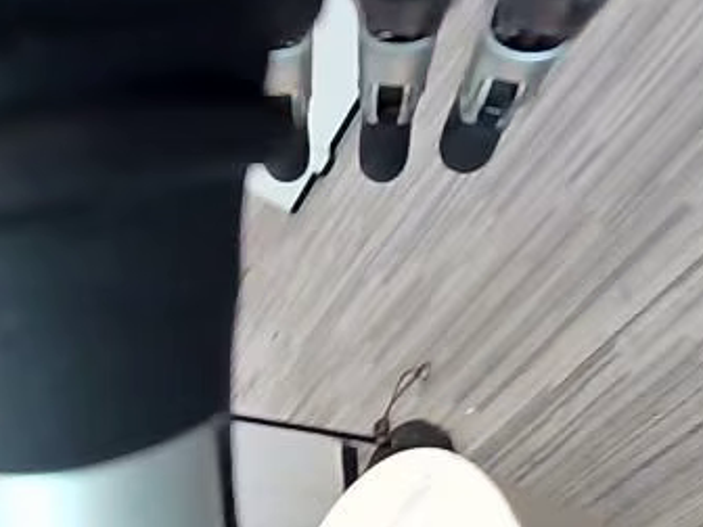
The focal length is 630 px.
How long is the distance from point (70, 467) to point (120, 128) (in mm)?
27

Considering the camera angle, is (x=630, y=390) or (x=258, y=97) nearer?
(x=258, y=97)

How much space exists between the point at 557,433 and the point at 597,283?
0.945 feet

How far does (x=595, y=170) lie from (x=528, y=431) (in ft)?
1.838

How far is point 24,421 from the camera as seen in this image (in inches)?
1.81

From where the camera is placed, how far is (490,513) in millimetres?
749

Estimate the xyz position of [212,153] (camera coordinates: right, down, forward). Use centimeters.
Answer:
(-1.1, -0.9, 5.0)

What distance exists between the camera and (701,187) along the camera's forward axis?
3.592 feet

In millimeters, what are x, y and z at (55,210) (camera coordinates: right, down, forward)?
(-21, -4, 43)

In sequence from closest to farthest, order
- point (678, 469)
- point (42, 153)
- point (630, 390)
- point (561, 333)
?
point (42, 153)
point (678, 469)
point (630, 390)
point (561, 333)

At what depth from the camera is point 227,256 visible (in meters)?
0.057

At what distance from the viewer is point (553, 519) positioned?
0.774 meters

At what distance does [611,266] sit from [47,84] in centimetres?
125.0

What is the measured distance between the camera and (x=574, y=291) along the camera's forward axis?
125.2 centimetres

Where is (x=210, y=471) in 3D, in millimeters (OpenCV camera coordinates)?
(-14, 20, 58)

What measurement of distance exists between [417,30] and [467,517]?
750mm

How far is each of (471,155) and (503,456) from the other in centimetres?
110.6

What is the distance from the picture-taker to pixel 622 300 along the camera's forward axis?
113.4 centimetres

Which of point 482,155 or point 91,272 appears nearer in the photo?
point 91,272

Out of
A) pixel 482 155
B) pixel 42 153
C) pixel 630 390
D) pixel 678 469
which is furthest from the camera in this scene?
pixel 630 390

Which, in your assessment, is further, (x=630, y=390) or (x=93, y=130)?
(x=630, y=390)

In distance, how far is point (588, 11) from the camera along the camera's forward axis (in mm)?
101

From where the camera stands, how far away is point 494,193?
1.720m
